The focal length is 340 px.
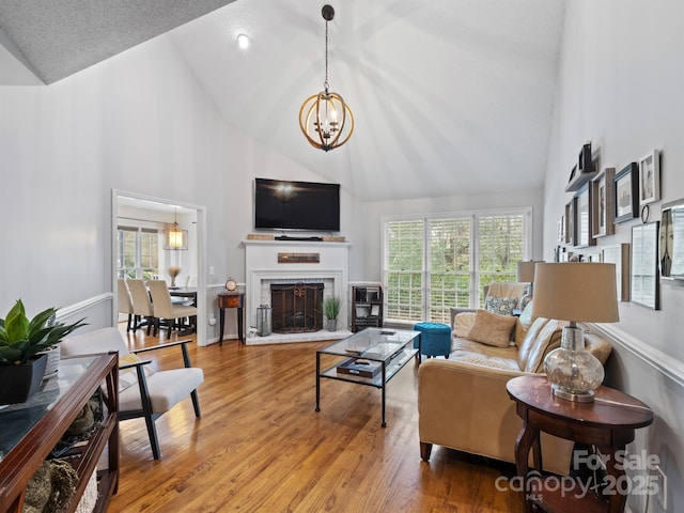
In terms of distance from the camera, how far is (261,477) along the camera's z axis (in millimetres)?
2055

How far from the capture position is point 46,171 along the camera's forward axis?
2.44m

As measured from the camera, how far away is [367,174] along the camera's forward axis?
18.7ft

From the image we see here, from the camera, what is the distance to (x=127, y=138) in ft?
12.5

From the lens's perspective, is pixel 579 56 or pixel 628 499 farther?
pixel 579 56

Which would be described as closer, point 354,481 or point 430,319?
point 354,481

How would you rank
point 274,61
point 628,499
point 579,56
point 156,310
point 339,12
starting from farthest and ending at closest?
1. point 156,310
2. point 274,61
3. point 339,12
4. point 579,56
5. point 628,499

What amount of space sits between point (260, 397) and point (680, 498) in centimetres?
287

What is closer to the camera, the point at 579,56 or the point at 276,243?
the point at 579,56

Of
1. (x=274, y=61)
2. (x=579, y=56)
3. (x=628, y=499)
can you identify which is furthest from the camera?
(x=274, y=61)

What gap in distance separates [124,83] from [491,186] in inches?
197

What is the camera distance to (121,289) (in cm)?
601

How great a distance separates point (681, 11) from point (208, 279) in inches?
206

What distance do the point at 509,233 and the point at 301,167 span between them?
3.52 meters

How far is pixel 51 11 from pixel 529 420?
3.03m

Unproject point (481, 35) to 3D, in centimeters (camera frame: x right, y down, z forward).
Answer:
(138, -219, 339)

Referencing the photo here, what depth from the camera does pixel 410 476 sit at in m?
2.07

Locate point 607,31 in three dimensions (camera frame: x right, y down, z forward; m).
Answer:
(1.62, -1.37, 2.09)

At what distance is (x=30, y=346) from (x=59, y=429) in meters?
0.38

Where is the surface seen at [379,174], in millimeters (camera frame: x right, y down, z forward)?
(625, -1347, 5633)

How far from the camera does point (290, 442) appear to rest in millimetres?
2436

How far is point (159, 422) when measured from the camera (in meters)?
2.75

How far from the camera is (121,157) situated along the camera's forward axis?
371 centimetres
